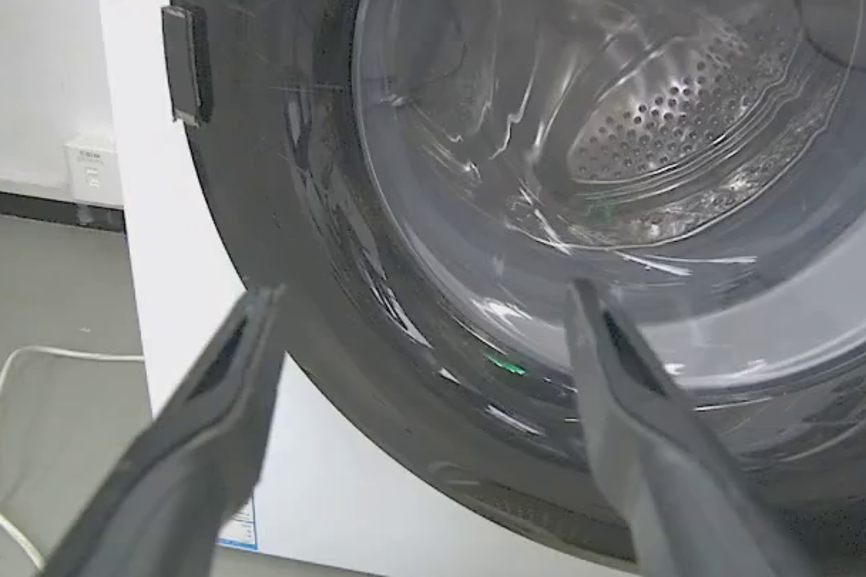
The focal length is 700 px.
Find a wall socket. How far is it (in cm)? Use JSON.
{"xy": [90, 150], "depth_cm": 106.1}
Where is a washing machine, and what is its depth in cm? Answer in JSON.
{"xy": [851, 54], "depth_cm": 37.8}
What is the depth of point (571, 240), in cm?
46.0
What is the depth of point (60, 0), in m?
0.970
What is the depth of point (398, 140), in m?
0.428
